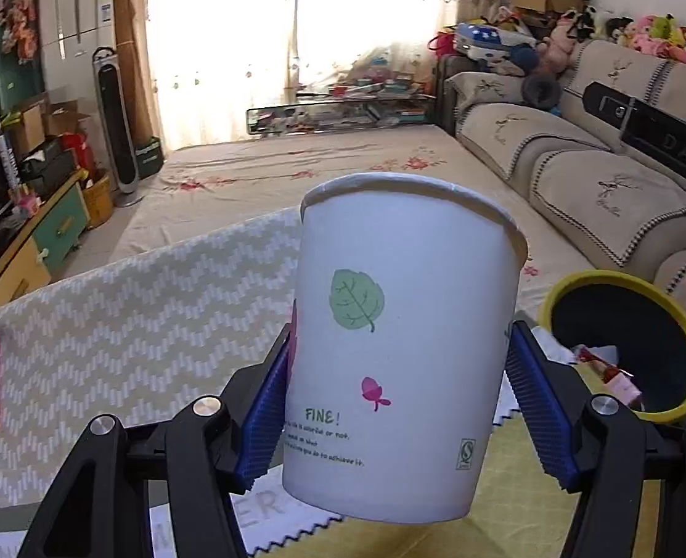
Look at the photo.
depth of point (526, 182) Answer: 1.45 m.
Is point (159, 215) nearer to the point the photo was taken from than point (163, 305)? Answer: No.
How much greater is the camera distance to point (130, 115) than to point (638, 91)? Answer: 0.85 m.
